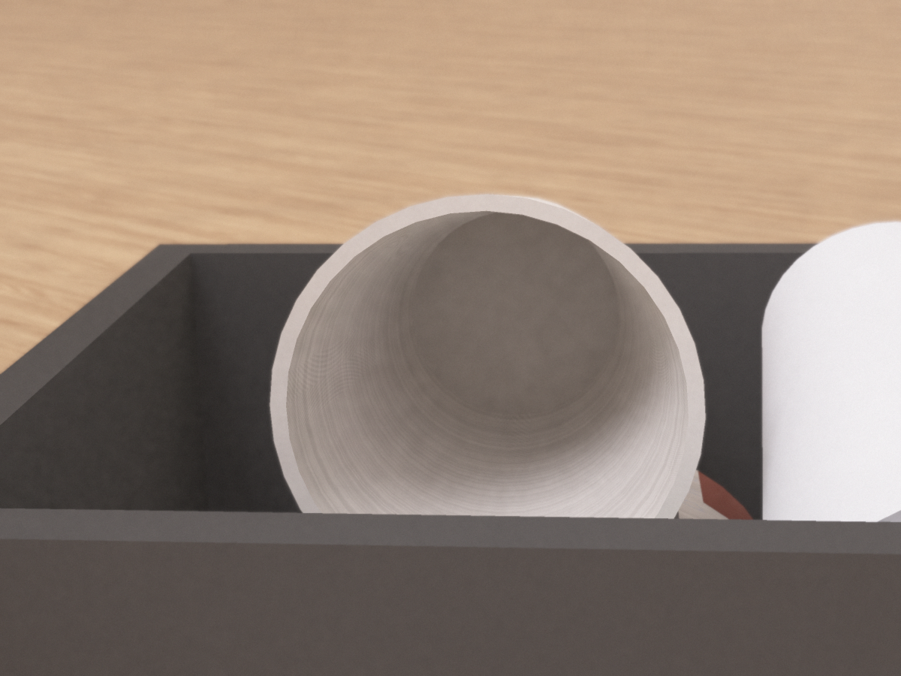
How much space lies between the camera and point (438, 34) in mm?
2366

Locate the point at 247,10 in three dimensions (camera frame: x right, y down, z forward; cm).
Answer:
(-38.5, -62.0, 292.7)

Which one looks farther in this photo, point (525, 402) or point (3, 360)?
point (3, 360)

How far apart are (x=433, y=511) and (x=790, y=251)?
13.5 centimetres

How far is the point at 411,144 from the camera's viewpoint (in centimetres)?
134.2

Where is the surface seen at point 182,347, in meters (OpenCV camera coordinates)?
(-0.070, 0.002, 0.405)

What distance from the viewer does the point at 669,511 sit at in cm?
28.0

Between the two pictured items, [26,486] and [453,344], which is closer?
[26,486]

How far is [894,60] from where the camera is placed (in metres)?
1.886

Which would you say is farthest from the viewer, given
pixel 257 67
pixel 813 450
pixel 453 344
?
pixel 257 67

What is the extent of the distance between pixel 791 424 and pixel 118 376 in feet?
0.500

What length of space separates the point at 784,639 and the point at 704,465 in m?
0.194

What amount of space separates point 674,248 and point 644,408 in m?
0.098

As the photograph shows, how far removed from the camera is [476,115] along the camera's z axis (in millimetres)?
1507

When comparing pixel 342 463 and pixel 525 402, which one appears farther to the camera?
pixel 525 402

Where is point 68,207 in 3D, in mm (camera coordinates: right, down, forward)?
(-273, -93, 1102)

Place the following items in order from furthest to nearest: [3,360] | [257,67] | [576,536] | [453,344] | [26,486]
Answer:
1. [257,67]
2. [3,360]
3. [453,344]
4. [26,486]
5. [576,536]

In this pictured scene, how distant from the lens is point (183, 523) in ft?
0.771

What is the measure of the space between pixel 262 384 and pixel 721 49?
1.735m

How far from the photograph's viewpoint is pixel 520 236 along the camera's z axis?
1.195ft

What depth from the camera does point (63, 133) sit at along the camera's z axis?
1451mm

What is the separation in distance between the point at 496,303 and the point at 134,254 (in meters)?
0.622

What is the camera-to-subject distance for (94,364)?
0.334 metres
